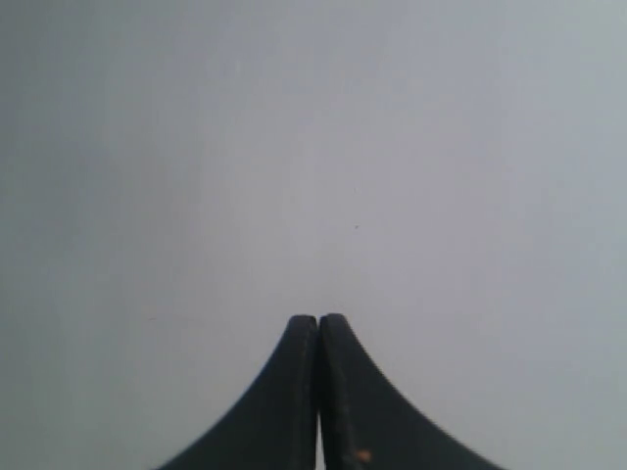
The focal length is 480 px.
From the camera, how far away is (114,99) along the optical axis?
71.4 cm

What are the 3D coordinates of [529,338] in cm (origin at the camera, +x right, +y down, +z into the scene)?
(27.0, 15.3, 60.7)

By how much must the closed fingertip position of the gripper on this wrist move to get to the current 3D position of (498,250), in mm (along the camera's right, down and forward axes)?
(233, 10, 493)

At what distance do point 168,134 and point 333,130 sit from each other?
243 millimetres

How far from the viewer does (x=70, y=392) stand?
79.3 centimetres

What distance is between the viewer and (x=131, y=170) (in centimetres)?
72.6

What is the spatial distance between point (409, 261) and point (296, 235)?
158 mm

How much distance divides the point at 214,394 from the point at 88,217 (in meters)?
0.332

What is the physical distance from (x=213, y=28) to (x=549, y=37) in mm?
431

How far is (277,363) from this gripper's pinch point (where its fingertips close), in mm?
30

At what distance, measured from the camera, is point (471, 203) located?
2.028ft

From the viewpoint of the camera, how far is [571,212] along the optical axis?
0.590 meters

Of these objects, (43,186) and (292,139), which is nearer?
(292,139)

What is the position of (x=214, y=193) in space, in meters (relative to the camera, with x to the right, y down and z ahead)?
(-0.142, -0.032, 0.699)

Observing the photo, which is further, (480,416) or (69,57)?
(69,57)

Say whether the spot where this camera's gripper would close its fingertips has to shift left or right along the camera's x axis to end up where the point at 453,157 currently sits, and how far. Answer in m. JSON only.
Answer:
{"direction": "right", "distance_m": 0.179}

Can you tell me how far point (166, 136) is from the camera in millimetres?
706

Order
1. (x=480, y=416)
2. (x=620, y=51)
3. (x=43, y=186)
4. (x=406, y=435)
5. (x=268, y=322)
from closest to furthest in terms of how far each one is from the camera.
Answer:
1. (x=406, y=435)
2. (x=620, y=51)
3. (x=480, y=416)
4. (x=268, y=322)
5. (x=43, y=186)

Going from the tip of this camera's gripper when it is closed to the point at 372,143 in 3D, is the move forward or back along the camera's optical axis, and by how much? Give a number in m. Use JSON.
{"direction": "forward", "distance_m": 0.522}

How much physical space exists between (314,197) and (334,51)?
0.195 meters

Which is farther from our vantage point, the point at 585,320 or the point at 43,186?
the point at 43,186

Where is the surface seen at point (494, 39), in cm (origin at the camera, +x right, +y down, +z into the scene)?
(22.4, -21.6, 59.9)

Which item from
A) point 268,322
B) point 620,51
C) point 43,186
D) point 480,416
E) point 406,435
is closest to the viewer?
point 406,435

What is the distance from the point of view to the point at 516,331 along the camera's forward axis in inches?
24.03

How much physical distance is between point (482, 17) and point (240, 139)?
1.146 feet

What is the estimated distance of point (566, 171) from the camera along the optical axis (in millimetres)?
589

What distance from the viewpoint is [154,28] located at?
0.685 metres
